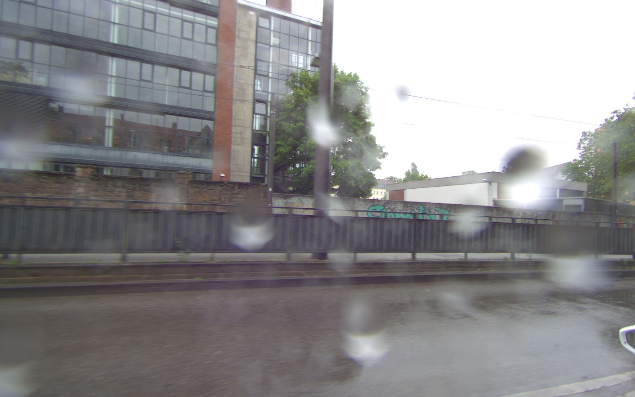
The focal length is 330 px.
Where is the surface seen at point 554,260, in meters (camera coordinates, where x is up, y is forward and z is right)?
(-1.44, 8.24, 5.95)

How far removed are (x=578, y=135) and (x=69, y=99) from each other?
6334 centimetres

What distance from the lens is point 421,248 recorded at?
24.9 feet

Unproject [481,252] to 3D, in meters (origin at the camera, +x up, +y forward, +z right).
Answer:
(-1.18, 7.69, 3.82)

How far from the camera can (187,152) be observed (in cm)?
2166

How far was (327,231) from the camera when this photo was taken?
6.64m

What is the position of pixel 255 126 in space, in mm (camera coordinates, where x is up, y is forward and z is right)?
(5920, 27028, -5321)

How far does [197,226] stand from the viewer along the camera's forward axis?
5.89 metres

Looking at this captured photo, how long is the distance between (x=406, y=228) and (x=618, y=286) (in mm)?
7131

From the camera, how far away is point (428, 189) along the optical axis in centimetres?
3382

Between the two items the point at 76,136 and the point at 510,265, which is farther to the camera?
the point at 76,136

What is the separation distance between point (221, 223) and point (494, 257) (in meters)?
6.30

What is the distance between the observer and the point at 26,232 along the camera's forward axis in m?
5.06

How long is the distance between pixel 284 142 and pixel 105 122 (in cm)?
1114

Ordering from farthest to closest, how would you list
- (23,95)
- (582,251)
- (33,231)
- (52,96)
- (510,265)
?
(52,96)
(23,95)
(582,251)
(510,265)
(33,231)

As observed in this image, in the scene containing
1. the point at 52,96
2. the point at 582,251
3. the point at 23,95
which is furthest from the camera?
the point at 52,96

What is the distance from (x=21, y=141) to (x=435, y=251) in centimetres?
2257

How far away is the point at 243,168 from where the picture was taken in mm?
26574

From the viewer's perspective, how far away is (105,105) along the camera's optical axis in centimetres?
1993

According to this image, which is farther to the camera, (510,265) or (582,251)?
(582,251)

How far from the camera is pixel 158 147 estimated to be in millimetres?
21023

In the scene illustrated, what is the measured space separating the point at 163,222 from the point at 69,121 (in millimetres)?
27921

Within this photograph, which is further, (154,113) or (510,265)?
(154,113)
